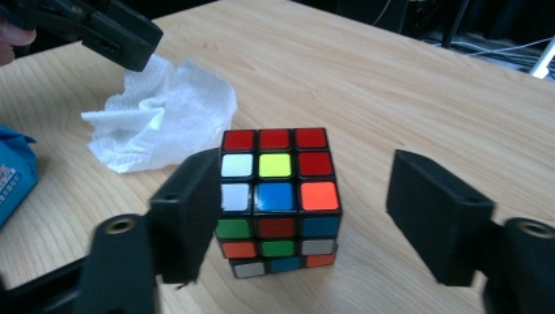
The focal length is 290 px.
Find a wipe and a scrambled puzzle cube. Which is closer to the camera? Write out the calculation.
Wipe: pixel (164, 121), depth ≈ 19.8 cm
Scrambled puzzle cube: pixel (278, 224), depth ≈ 12.4 cm
Depths: 12.4 < 19.8
Closer: scrambled puzzle cube
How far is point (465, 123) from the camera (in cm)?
24.0
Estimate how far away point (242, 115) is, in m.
0.256
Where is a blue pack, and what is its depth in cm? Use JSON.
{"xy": [17, 160], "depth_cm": 19.0}
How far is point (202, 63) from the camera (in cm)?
33.0
